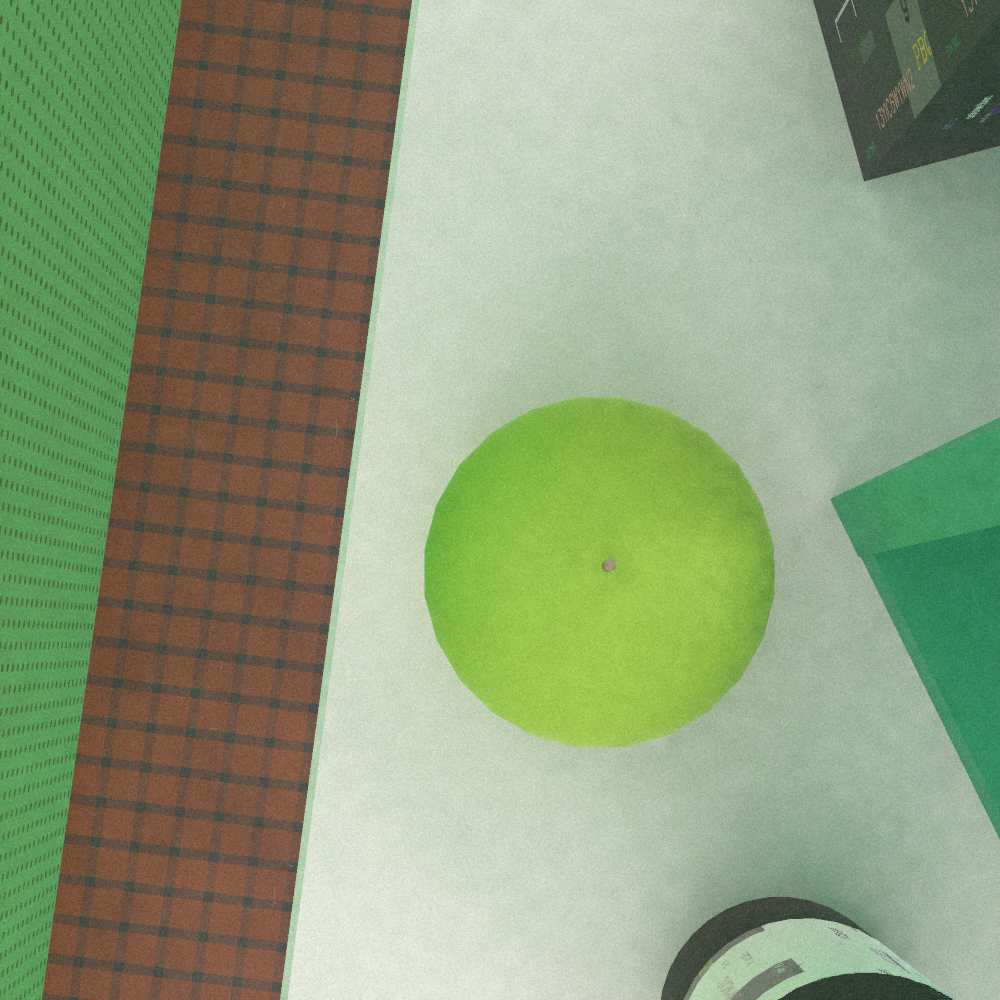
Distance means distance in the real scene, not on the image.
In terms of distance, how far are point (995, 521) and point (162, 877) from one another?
0.980 metres

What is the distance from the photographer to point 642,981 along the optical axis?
19.71 inches

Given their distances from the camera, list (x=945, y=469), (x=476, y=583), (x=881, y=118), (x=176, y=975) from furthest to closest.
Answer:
(x=176, y=975) → (x=881, y=118) → (x=476, y=583) → (x=945, y=469)

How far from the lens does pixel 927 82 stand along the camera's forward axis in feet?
1.427

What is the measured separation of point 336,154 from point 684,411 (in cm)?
83.2

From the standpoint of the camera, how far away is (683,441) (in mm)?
450

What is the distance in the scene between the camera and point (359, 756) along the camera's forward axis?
1.654ft

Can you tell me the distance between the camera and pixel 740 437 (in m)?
0.510

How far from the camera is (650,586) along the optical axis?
43.4cm

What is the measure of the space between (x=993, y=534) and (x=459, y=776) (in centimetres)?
14.3

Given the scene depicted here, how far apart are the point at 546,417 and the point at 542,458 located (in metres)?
0.015

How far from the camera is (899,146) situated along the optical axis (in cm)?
48.0

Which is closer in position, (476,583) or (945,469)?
(945,469)

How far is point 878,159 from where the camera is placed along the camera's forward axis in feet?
1.619

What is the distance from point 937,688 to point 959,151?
13.4 centimetres

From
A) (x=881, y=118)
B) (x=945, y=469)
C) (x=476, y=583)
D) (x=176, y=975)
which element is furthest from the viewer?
(x=176, y=975)

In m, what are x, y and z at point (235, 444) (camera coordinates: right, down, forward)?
(-0.168, -0.035, 1.291)

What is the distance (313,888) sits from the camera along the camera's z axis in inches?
19.76

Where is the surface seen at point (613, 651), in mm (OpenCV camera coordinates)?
(24, 32, 435)

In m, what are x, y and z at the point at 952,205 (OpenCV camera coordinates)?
(0.114, -0.074, 0.514)

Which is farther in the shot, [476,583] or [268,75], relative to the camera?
[268,75]

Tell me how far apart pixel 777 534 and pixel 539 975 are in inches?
4.88

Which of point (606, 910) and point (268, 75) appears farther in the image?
point (268, 75)
